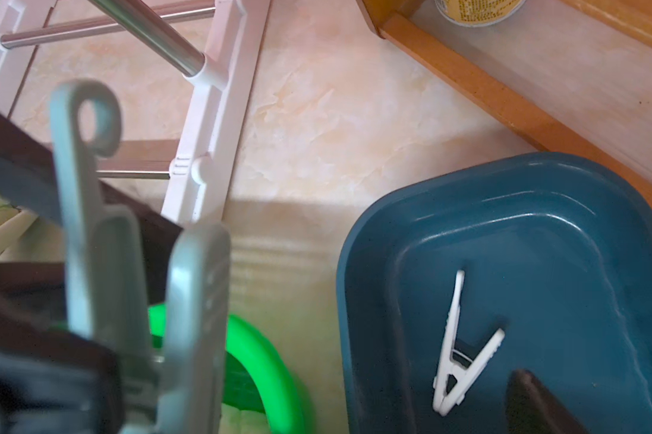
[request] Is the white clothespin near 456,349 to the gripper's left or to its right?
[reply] For the white clothespin near 456,349, it's right.
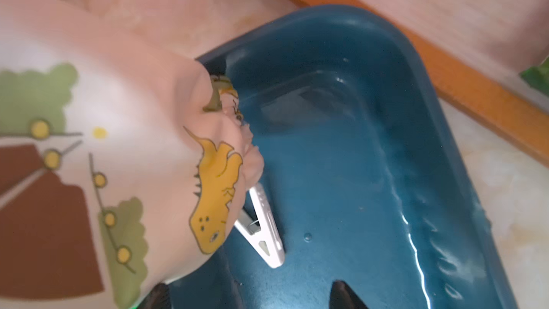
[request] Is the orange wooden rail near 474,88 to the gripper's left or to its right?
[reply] For the orange wooden rail near 474,88, it's right.
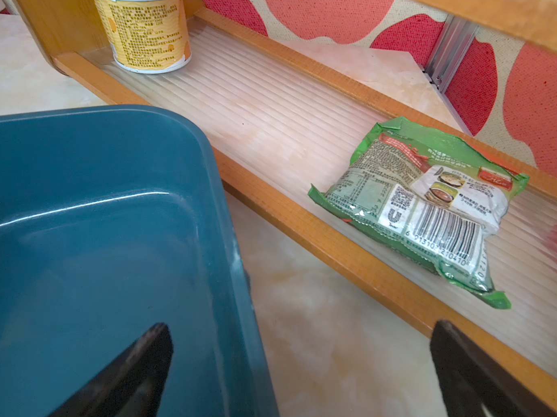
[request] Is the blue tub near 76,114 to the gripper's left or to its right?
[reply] For the blue tub near 76,114, it's left.
